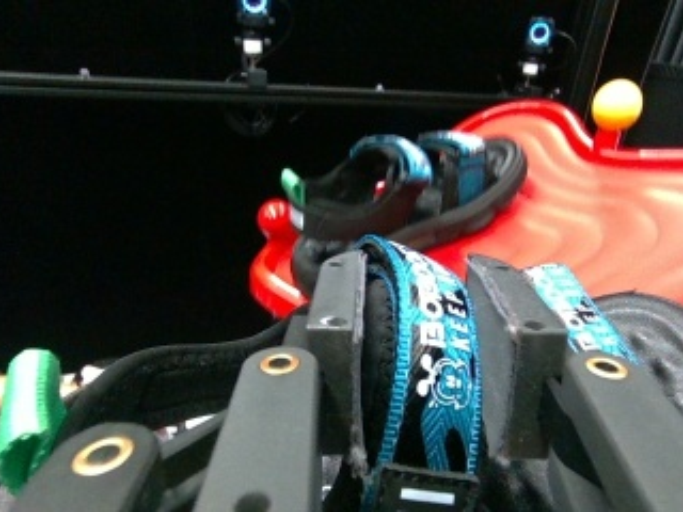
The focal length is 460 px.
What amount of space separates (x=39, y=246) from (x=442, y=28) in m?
1.22

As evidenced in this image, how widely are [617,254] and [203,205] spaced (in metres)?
1.18

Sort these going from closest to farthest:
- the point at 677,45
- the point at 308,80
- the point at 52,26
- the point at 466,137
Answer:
the point at 466,137 < the point at 52,26 < the point at 308,80 < the point at 677,45

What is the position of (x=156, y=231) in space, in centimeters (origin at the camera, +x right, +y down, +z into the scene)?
(-50.3, -6.7, 129.7)

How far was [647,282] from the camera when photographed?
0.782ft

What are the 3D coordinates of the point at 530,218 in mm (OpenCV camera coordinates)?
(134, -26, 320)

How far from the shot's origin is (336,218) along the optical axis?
0.961 feet

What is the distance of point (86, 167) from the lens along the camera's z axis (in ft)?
3.82

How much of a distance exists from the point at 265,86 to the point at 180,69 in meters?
0.20

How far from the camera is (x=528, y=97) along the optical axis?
4.717ft

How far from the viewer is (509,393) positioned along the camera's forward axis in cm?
7.5

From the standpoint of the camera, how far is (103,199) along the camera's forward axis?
1216 mm

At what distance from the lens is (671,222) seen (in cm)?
25.9

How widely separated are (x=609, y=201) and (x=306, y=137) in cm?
107.4

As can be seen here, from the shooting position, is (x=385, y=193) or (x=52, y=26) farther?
(x=52, y=26)

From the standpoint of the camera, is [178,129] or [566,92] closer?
[178,129]

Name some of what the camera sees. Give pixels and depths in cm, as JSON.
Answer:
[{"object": "sandal", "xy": [419, 353], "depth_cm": 8.8}]

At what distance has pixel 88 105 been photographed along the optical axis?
1098 millimetres
